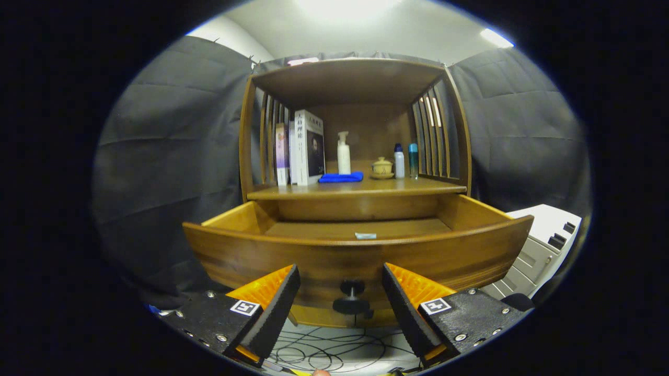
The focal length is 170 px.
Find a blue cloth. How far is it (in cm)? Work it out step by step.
Location: (331, 178)
Edges: (319, 178), (362, 176)
Size in the image = sqrt((362 - 319)^2 + (178 - 176)^2) = 43 px
True size: about 14.0 cm
Depth = focal length * true size / size in the image = 170 * 14.0 / 43 = 55.3 cm
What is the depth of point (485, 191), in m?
0.873
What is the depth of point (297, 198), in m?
0.373
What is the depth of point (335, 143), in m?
0.676
